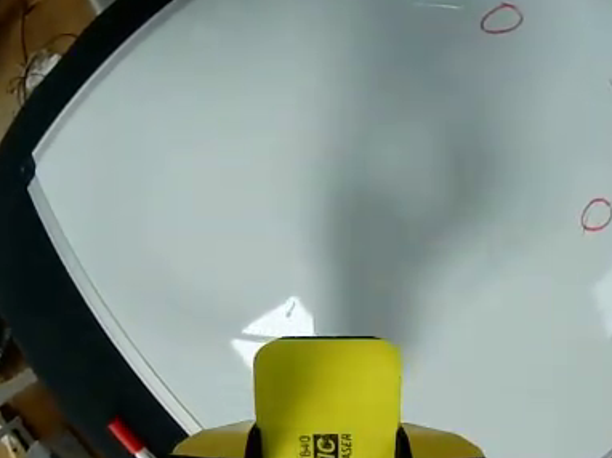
(1) Is the spot at <90, 386> set back farther from the camera than the eraser at <324, 402>? (Y/N)
Solution: Y
(2) how far is the spot at <583, 386> from the eraser at <324, 402> in real life
In millimeters, please. Say it as you would aloud.
Solution: two hundred fifty-nine millimetres
(3) What's the range from the camera to the spot at <459, 314>? In millimeters, please. Say it as you would aloud.
Solution: one hundred ninety-nine millimetres
(4) Give the 3D distance separating the spot at <478, 138> and the spot at <459, 314>. In millimeters, please. Say it as you would aloud.
Solution: one hundred fifteen millimetres
(5) At what distance from the camera does the spot at <583, 386> appear? In millimeters, please. Say it as you would aloud.
Solution: one hundred eighty-seven millimetres
